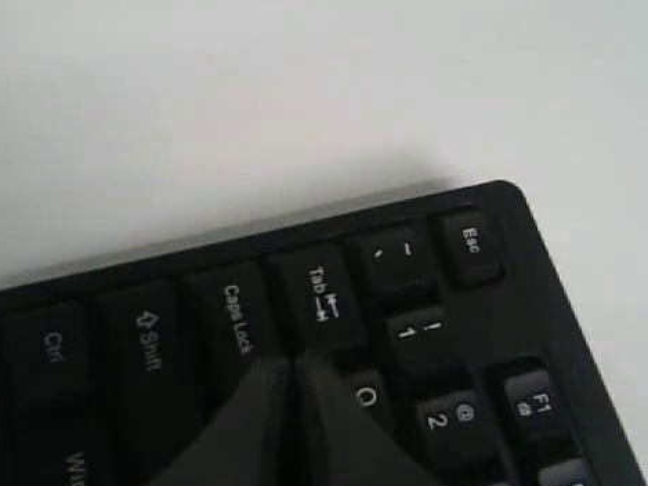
Tell me how far into the scene the point at (394, 87) sits, measured from the camera. I need it in inches. No need to be exact. Digits only.
Answer:
8
What is the distance between the camera and the point at (346, 264)? I need it in inches. No need to be exact. Digits only.
Answer:
6
How far back from the lens is the keyboard @ (187, 329)? I need it in inches. No need to be exact. Digits only.
Answer:
6
What's the distance from my viewpoint to the point at (488, 133)? I need it in inches. No need to be exact. Digits only.
Answer:
8
Using depth, how far is the point at (332, 471) from the keyboard @ (187, 329)? I need it in inches. No need to be exact. Digits only.
Answer:
3
Is the point at (333, 381) nearer to the point the photo was taken from than the point at (431, 396)? Reply YES or NO.
Answer:
YES.
Going by depth from the camera, is the point at (419, 301) the nearer one relative to the point at (332, 471)? Reply YES or NO.
Answer:
NO.
